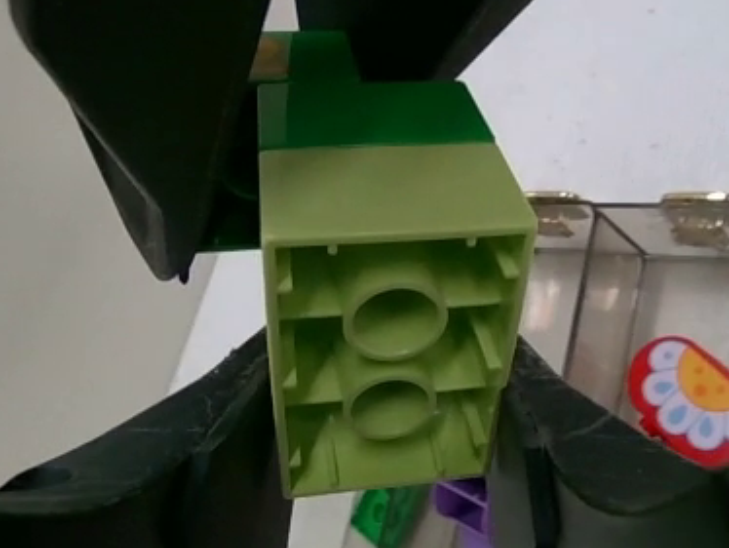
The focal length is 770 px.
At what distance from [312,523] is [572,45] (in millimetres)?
332

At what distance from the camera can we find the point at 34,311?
0.527 m

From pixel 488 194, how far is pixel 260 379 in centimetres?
4.3

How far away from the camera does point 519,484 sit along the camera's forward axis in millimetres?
81

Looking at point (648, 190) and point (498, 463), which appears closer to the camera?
point (498, 463)

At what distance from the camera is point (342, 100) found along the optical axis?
0.362 feet

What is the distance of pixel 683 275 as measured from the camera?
365 millimetres

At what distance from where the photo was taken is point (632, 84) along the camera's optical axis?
0.418 metres

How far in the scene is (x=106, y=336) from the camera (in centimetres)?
56.5

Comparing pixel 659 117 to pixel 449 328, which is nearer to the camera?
pixel 449 328

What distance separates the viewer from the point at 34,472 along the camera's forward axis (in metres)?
0.080

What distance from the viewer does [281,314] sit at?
97 millimetres

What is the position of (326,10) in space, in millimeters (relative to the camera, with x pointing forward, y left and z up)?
(129, 6, 45)

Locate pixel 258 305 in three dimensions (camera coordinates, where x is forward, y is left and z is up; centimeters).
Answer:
(57.2, 7.8, -2.3)

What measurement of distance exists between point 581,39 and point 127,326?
0.377 m

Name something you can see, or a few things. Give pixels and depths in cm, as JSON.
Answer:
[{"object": "lime brick", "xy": [390, 338], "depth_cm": 10.1}]

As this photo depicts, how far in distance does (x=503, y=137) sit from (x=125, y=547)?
17.09 inches

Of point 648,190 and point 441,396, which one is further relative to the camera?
point 648,190
